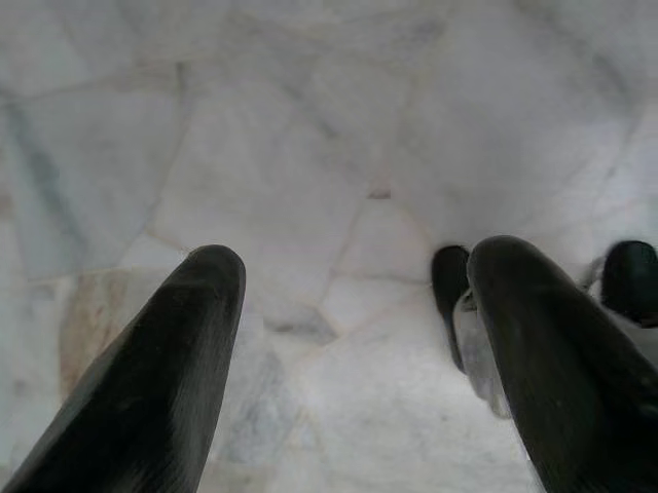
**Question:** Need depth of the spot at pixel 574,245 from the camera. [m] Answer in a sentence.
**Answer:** The spot at pixel 574,245 is at a depth of 0.604 m.

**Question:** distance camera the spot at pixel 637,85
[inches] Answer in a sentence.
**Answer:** The depth of the spot at pixel 637,85 is 23.1 in.

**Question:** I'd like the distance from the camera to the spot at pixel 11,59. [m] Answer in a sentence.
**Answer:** The camera sees the spot at pixel 11,59 at a depth of 0.847 m.

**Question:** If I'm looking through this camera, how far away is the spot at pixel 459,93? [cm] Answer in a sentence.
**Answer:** The depth of the spot at pixel 459,93 is 61.7 cm.

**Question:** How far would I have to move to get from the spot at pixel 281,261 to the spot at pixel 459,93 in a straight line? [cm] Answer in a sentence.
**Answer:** From the spot at pixel 281,261 to the spot at pixel 459,93 it is 37.0 cm.

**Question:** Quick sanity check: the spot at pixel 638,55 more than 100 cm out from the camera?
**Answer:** no

